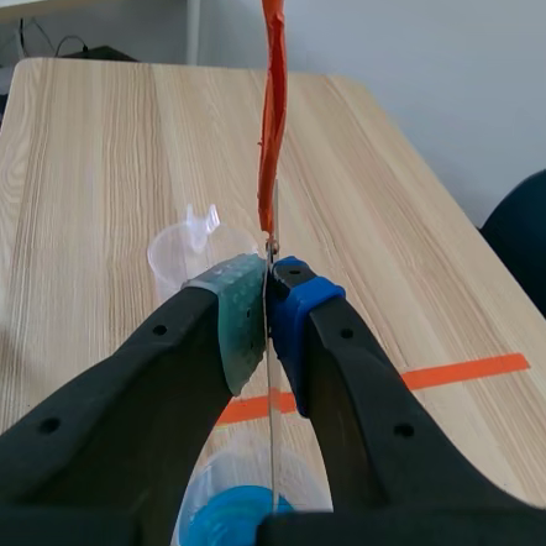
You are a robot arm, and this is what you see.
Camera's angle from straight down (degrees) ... 44 degrees
